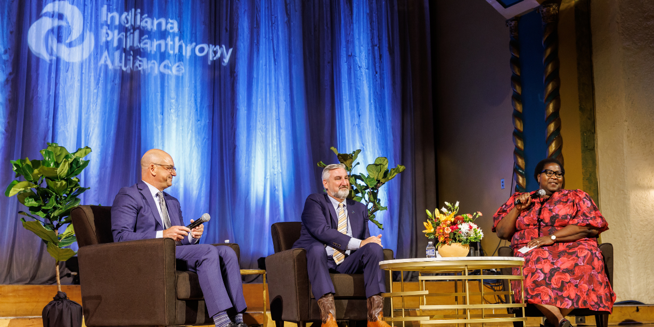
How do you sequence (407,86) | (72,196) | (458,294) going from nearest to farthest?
(458,294) < (72,196) < (407,86)

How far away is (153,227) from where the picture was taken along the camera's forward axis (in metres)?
3.04

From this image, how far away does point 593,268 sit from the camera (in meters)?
3.11

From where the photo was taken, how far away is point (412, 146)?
19.3ft

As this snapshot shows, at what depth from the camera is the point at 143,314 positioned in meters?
2.65

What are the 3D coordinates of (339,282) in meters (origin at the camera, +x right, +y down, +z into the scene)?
(0.07, 0.69, 3.17)

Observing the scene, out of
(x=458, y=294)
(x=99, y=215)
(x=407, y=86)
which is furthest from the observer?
(x=407, y=86)

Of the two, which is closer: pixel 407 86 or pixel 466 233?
pixel 466 233

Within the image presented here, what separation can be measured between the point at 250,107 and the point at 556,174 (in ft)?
9.57

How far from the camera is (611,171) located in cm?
433

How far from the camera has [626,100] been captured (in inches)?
169

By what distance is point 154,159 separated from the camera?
3184 mm

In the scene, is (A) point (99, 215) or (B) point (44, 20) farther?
(B) point (44, 20)

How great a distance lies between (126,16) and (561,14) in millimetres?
3834

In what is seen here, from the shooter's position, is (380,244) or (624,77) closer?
(380,244)

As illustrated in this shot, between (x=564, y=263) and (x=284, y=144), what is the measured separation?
9.68ft

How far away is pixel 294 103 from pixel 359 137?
78 cm

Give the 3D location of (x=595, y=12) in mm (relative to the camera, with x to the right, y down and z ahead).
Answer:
(2205, -1238, 4465)

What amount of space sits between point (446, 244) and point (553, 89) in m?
2.46

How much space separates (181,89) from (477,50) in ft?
9.78

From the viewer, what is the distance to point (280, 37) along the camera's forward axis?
5539mm

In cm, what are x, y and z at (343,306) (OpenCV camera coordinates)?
(10, 83, 315)

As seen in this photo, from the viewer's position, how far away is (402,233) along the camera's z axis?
5.63 meters
